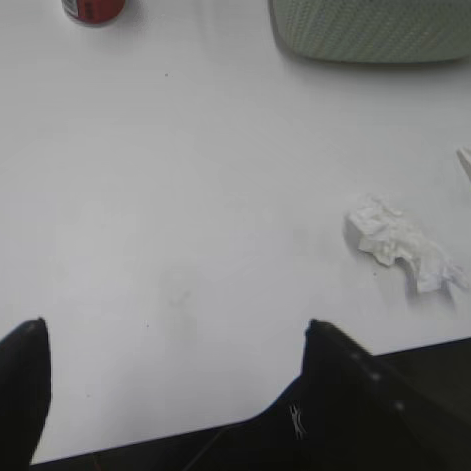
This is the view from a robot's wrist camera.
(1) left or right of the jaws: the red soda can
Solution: Left.
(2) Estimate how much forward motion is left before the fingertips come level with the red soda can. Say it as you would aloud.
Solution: Thirty-five centimetres.
